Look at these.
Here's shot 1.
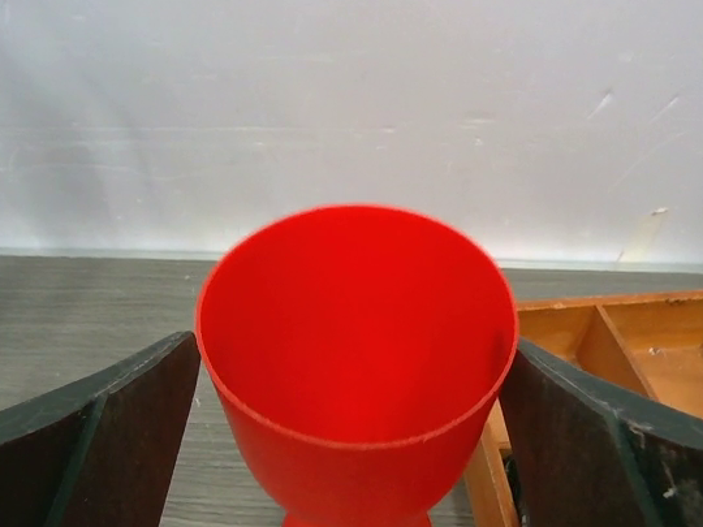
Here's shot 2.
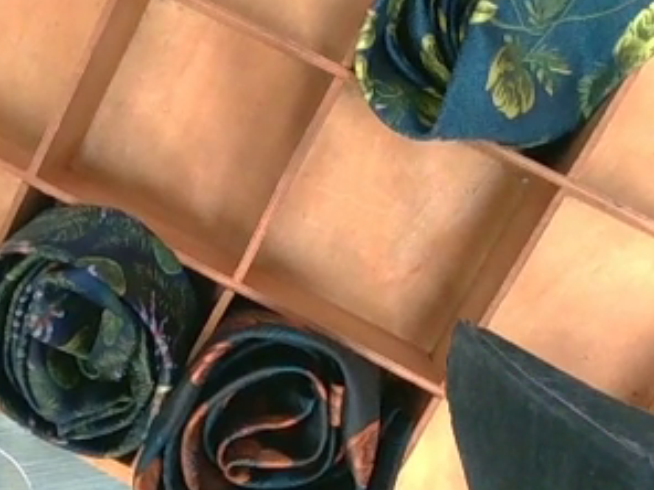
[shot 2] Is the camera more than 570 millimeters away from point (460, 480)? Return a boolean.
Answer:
False
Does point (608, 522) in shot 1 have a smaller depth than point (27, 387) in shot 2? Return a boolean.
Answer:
True
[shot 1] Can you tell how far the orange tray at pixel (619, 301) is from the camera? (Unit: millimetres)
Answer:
Roughly 290 millimeters.
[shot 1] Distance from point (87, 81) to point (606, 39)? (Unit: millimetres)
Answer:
Roughly 330 millimeters.
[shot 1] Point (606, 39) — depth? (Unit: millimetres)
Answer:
Roughly 307 millimeters.
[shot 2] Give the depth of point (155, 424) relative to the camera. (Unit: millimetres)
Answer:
Roughly 297 millimeters.
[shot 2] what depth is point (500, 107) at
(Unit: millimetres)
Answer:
Roughly 281 millimeters.
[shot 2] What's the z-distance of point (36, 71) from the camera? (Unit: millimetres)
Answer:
Roughly 345 millimeters.
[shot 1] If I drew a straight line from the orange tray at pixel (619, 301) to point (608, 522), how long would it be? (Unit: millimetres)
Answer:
Roughly 237 millimeters.
